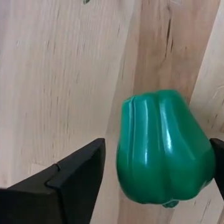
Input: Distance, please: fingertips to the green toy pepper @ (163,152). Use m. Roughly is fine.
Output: roughly 0.03 meters
